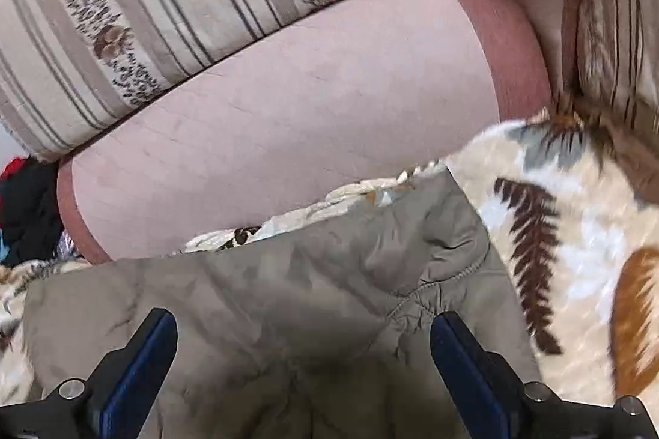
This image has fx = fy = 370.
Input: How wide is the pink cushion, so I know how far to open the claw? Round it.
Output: 0.22 m
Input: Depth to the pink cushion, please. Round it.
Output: 0.41 m
